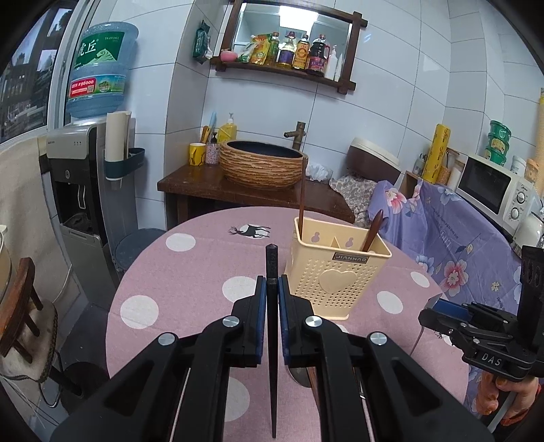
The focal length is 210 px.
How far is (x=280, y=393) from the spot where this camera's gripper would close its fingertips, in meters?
0.196

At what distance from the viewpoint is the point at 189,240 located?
453 mm

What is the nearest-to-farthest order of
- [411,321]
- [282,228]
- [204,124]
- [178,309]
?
[178,309], [411,321], [282,228], [204,124]

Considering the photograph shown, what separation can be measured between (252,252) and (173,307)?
0.216m

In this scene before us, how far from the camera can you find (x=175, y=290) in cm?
32.5

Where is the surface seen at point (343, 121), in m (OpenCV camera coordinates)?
(0.393, -0.590, 0.992)

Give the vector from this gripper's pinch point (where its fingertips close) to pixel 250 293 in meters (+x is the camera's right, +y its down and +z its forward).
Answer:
(-0.038, 0.081, 0.228)

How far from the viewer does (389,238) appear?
2.381 feet

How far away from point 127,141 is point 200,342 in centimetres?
72.7

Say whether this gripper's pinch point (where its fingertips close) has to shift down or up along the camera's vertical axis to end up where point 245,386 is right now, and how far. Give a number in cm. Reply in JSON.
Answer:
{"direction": "down", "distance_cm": 17.0}

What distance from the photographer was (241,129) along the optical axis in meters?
1.035

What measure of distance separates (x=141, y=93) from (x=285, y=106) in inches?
28.33

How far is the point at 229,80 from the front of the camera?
89.3cm

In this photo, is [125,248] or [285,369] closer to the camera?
[285,369]

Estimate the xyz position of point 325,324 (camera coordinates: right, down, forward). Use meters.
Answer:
(0.021, 0.038, 0.076)

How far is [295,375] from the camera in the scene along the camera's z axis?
0.226m

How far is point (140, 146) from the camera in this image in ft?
2.281

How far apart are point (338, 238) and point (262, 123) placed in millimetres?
919

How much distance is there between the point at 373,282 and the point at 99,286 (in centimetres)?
112.1

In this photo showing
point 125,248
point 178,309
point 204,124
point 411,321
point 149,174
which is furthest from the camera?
point 204,124

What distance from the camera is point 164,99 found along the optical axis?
0.604 metres

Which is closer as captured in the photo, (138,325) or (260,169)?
(138,325)

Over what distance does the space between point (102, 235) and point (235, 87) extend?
3.130 ft

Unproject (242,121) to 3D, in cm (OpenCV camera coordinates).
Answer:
(-16.3, -57.4, 101.2)

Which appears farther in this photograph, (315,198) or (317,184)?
(317,184)

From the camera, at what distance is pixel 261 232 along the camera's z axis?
541 millimetres

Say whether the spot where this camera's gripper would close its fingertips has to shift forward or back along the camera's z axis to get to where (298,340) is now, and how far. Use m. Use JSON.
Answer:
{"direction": "back", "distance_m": 0.060}
